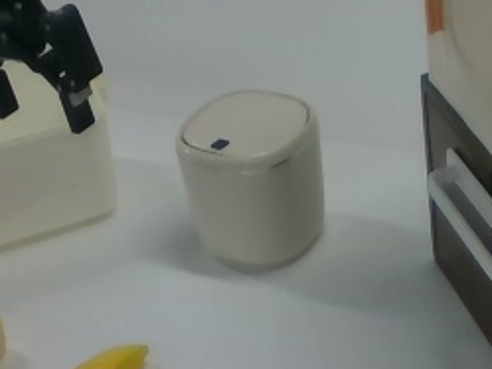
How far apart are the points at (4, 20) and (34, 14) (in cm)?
2.6
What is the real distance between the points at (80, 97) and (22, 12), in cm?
7.9
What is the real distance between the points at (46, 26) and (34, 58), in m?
0.04
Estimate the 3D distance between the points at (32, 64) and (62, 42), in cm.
4.0
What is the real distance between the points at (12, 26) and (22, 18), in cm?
1.6
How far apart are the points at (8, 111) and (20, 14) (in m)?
0.13
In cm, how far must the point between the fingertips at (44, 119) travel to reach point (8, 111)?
4.3
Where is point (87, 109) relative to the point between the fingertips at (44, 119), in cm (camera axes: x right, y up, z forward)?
4.2, 0.5, -4.1
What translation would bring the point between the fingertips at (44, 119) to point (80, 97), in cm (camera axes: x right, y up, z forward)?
3.6, 1.4, -4.6
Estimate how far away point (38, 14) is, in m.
0.90
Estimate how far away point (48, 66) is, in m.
0.91
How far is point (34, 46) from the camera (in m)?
0.92
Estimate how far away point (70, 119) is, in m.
0.94
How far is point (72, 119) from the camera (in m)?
0.93
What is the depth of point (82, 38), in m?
0.90
